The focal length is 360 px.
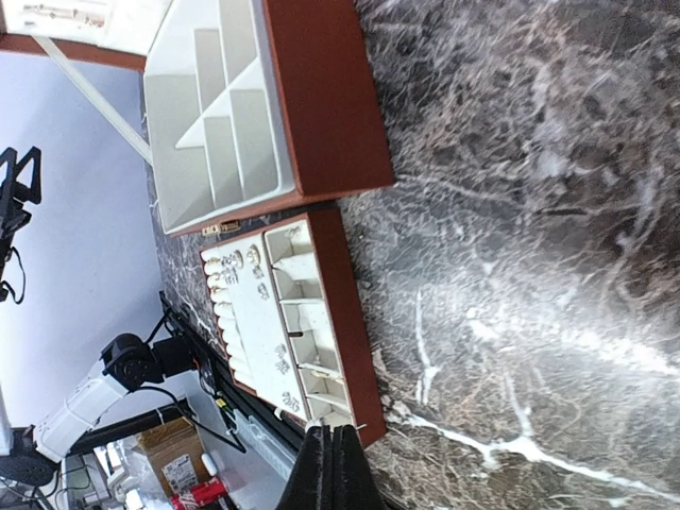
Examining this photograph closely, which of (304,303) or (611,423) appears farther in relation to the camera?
(304,303)

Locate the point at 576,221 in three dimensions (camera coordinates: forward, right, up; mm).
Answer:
(113, 91, 13)

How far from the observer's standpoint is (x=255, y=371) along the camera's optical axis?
31.9cm

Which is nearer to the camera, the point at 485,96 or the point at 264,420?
the point at 485,96

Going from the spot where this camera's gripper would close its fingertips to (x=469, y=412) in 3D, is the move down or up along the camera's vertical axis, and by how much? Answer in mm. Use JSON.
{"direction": "down", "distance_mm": 31}

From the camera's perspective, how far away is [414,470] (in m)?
0.21

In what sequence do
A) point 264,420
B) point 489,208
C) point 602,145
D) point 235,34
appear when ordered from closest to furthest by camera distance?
point 602,145, point 489,208, point 235,34, point 264,420

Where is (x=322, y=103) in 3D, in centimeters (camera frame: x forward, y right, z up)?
(15.1, -0.3, 6.7)

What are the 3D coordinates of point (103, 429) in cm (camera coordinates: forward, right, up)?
(66.1, -52.1, -40.0)

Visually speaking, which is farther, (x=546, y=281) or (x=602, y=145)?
(x=546, y=281)

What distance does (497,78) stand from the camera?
0.12m

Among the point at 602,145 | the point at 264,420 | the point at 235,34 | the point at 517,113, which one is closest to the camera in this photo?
the point at 602,145

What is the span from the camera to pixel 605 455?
0.11m

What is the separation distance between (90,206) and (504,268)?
2.364 ft

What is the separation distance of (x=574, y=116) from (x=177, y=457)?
3.214 feet

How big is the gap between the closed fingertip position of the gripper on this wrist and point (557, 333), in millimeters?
100

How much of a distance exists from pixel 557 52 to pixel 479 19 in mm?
37

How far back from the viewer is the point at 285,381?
10.79 inches

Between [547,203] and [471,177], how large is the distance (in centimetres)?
3.6

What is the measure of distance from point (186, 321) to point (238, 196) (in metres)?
0.39

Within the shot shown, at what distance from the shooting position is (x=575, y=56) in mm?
96

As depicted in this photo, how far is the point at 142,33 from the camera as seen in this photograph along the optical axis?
0.839ft

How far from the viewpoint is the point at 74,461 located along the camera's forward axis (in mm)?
647

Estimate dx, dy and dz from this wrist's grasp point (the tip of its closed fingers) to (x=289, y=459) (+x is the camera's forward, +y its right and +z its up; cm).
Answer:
(27.2, -4.6, -17.7)

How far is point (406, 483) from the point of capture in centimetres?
22.2

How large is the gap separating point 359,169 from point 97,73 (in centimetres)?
69.6

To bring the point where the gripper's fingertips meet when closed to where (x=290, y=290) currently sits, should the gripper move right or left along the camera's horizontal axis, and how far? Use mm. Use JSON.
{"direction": "left", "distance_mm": 28}
